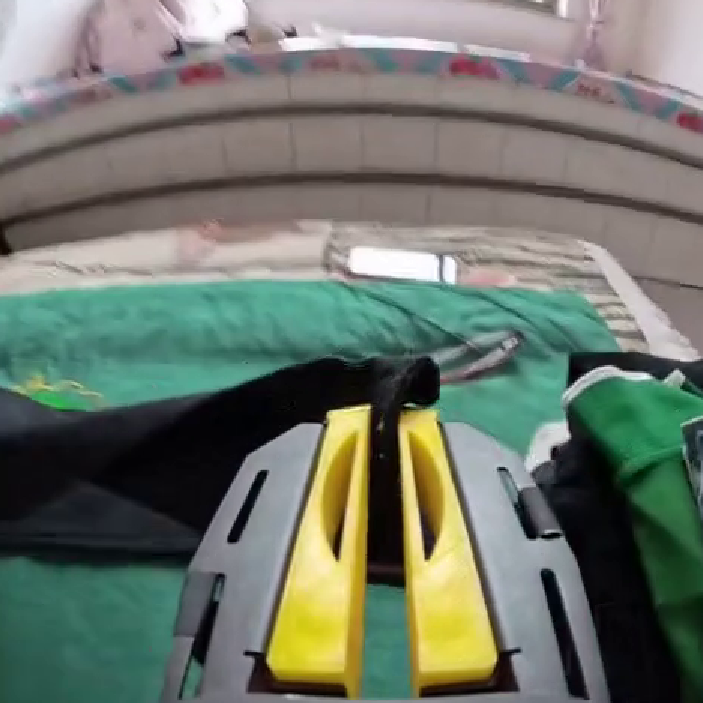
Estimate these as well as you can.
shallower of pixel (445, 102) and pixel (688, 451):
Pixel (688, 451).
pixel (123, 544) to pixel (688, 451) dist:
45 cm.
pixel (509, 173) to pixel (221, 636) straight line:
153 cm.
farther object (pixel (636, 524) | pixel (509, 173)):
Pixel (509, 173).
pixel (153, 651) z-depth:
28 cm.
